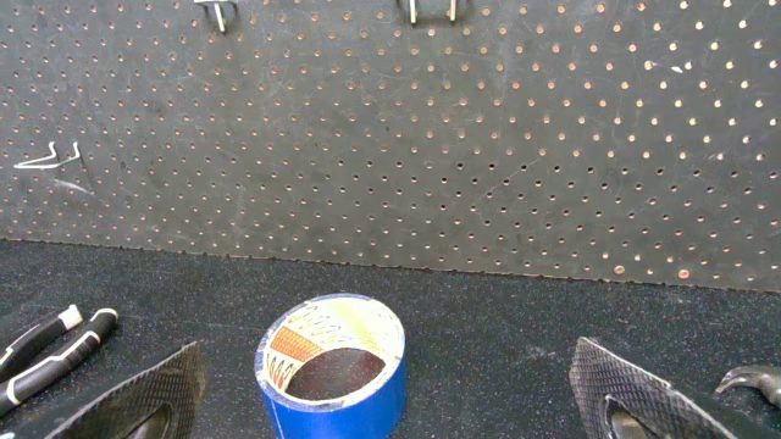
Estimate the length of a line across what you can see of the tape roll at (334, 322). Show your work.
True size: about 8.5 cm
Opposite edges: (255, 366), (404, 366)
Size in the image = 404 - 255 = 149 px
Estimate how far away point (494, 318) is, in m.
0.325
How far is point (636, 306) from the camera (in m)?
0.328
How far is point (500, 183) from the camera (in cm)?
33.4
